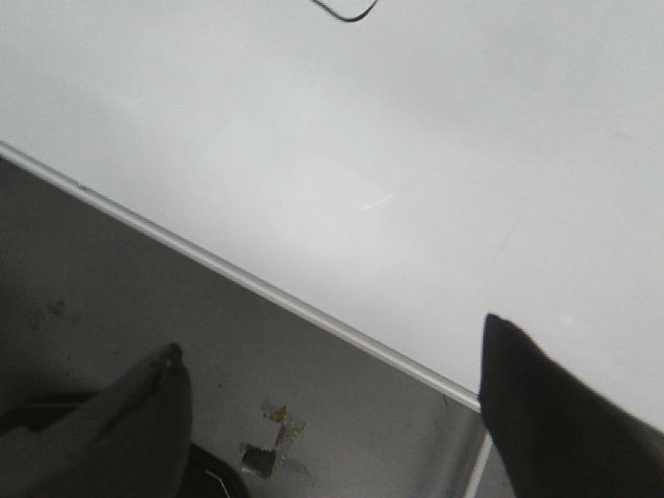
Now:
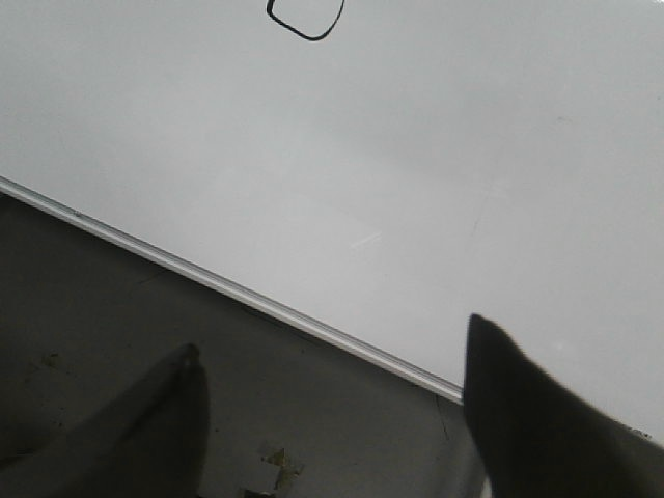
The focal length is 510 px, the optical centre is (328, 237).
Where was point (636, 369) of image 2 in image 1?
[663, 393]
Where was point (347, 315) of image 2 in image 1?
[361, 313]
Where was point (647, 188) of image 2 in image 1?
out of view
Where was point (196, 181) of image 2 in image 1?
[208, 164]
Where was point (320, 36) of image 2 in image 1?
[355, 18]
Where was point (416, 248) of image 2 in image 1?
[442, 253]
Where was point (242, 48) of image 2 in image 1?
[264, 25]
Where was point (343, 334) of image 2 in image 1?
[357, 330]
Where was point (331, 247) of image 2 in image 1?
[350, 244]
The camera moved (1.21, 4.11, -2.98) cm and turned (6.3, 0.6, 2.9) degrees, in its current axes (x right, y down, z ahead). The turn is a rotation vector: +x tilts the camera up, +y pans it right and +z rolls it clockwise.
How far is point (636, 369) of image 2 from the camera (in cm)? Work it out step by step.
In image 1: (663, 393)
Lens distortion: small
Without the rotation = (663, 393) rotated by (-6.3, -0.6, -2.9) degrees = (677, 437)
Disparity in y = 437 - 369 = 68 px
Pixels from centre = 437 - 237 = 200 px
Depth = (focal length * move down - pixels from centre * move ahead) / disparity = (510 * 4.11 - 200 * (-2.98)) / 68 = (2096.1 - (-596)) / 68 = 2692.1 / 68 = 39.6 cm
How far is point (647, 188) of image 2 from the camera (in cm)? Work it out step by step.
In image 1: out of view, so can't triangulate
Depth ≈ 33.9 cm
